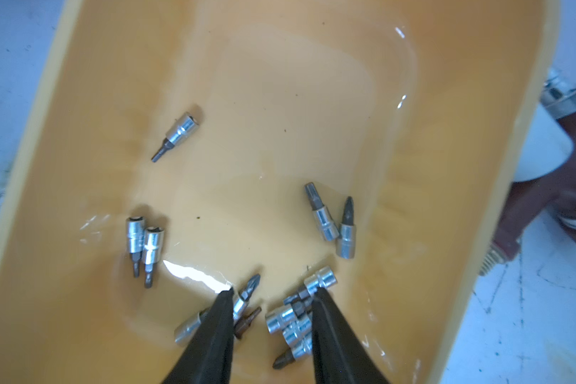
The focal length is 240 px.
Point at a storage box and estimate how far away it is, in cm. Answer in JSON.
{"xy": [42, 148], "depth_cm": 8.5}
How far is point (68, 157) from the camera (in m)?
0.10
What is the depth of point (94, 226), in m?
0.12
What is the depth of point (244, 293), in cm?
14.0
